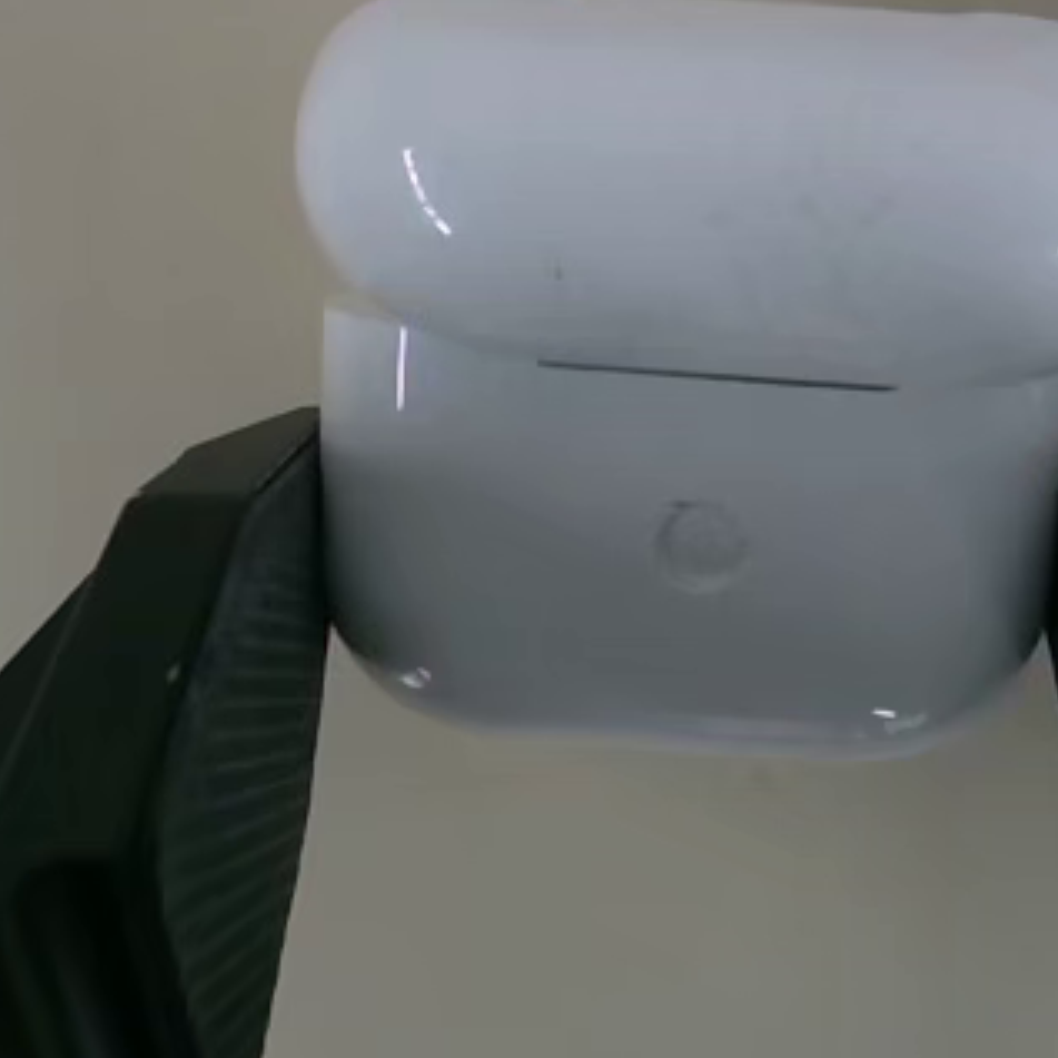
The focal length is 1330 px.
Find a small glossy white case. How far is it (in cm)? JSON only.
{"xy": [742, 285], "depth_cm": 7.4}
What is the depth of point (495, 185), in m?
0.073
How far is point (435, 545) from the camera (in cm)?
8.5
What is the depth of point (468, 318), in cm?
7.7
